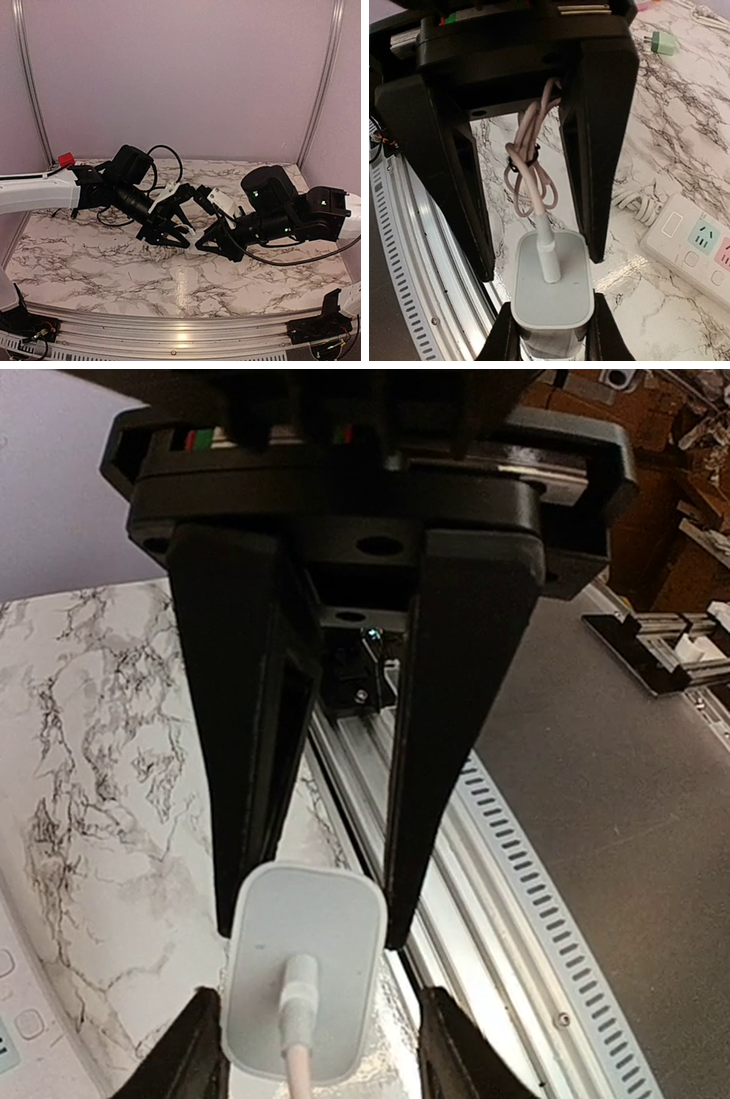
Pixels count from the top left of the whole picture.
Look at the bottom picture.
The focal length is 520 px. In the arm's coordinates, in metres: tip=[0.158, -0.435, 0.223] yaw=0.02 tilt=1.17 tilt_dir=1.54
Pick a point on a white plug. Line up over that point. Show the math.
White plug: at (337, 924)
Going straight down, the gripper lands at: (327, 1012)
Offset right in the picture ≈ -0.001 m
Offset up in the picture ≈ 0.011 m
Picture right, in the arm's axes = (cos(yaw), sin(yaw)) = (cos(0.02), sin(0.02)) = (1.000, 0.020)
Picture up, in the arm's axes = (-sin(yaw), cos(yaw)) = (-0.020, 1.000)
Move = offset right × picture right + offset up × picture up = -0.001 × (1.000, 0.020) + 0.011 × (-0.020, 1.000) = (-0.001, 0.011) m
Target = tip + move = (0.158, -0.435) + (-0.001, 0.011) = (0.157, -0.424) m
Distance to move = √((-0.001)² + 0.011²) = 0.011 m
Lined up before moving (within 0.02 m)? 0.011 < 0.02, so yes
